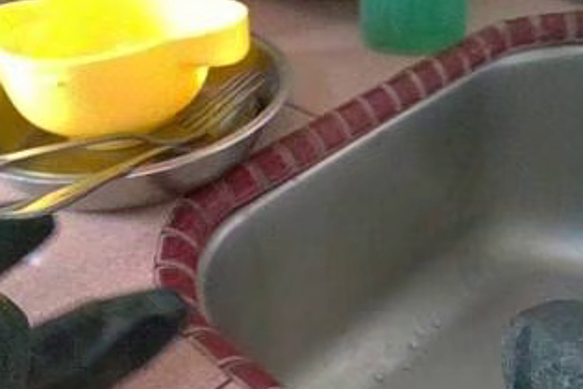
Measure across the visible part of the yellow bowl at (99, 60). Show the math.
True span ≈ 11.4 cm
Edges: (0, 80), (248, 31)
Span in pixels = sqrt((248 - 0)^2 + (80 - 31)^2) = 253 px
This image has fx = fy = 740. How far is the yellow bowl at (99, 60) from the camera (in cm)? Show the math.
Distance = focal length * true span / span in pixels = 740 * 11.4 / 253 = 33.3 cm
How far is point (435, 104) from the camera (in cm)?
39.2
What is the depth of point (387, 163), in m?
0.39
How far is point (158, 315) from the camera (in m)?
0.23
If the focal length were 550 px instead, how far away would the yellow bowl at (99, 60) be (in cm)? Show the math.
Distance = focal length * true span / span in pixels = 550 * 11.4 / 253 = 24.8 cm
